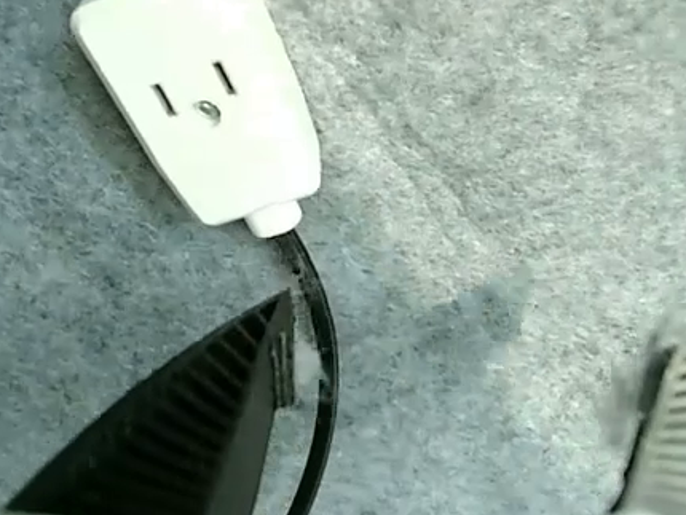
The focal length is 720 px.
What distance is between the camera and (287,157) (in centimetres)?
13.6

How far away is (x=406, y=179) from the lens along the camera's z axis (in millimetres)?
155

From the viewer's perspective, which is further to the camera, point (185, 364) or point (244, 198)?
point (244, 198)

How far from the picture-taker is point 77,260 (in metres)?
0.17

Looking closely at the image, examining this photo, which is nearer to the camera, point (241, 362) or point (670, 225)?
point (241, 362)

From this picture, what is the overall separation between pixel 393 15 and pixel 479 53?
1.9 centimetres

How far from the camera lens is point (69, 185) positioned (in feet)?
0.51

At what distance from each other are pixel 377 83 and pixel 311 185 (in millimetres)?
25

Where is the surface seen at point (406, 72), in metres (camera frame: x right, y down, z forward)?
(0.013, -0.037, 0.144)

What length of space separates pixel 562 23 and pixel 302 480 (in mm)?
131

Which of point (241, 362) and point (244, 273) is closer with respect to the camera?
point (241, 362)

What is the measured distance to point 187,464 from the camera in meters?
0.09

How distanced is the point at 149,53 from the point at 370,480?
12.8cm

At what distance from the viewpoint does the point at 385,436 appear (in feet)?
0.62

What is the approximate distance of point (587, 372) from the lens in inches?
7.11

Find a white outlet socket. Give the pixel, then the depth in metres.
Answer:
[198, 88], 0.128 metres

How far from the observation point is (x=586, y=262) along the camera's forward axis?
0.543 ft

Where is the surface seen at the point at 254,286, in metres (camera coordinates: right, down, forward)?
(-0.021, 0.007, 0.169)
